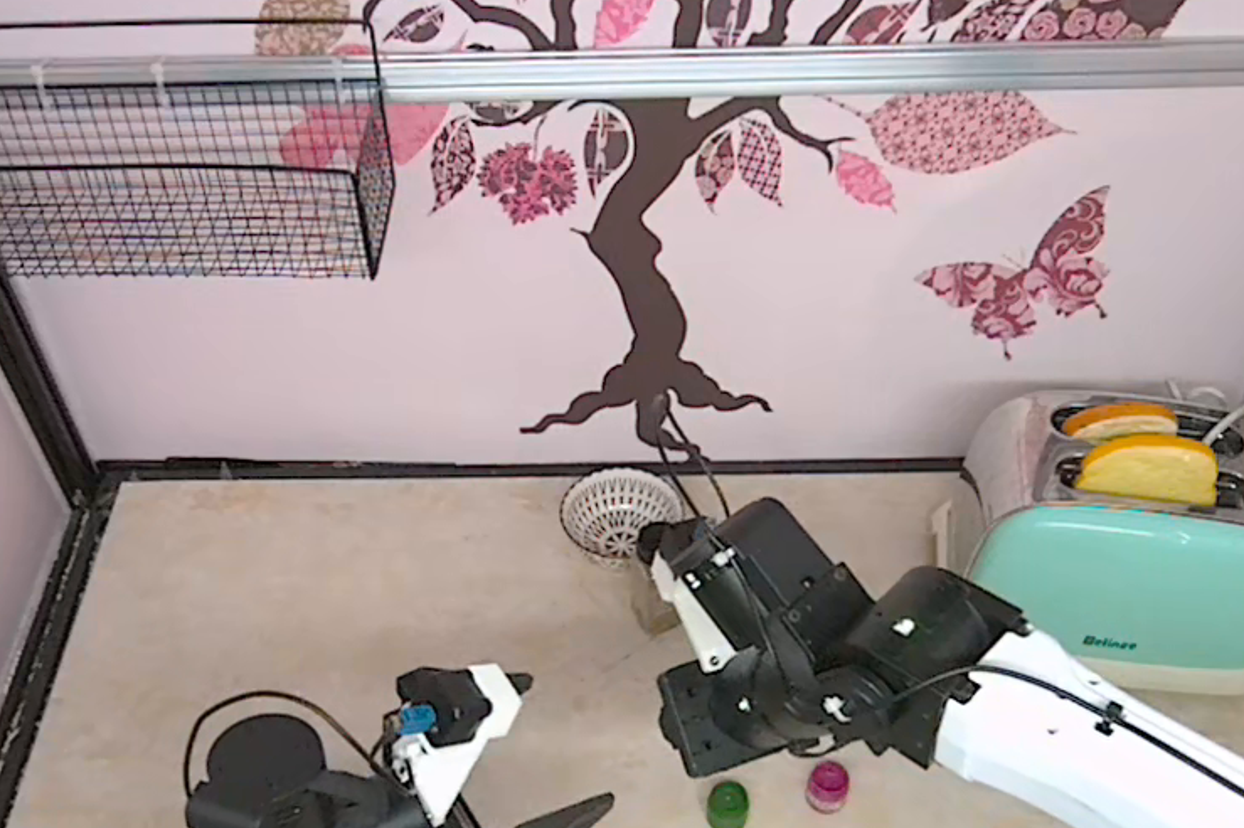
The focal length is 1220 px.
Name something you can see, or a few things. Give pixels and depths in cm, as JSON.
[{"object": "orange toast slice back", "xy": [1106, 419], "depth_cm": 98.7}, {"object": "yellow toast slice front", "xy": [1167, 470], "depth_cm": 95.3}, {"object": "mint green Belinee toaster", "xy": [1147, 537], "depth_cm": 97.0}]
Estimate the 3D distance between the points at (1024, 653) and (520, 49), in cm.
65.1
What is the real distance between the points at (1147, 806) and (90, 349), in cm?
114.8
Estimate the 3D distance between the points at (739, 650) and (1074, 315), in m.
0.70
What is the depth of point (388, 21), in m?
0.93
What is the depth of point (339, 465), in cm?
127.8
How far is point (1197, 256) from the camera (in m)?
1.11
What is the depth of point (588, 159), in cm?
102.5
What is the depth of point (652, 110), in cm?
99.0
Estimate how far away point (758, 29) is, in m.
0.94
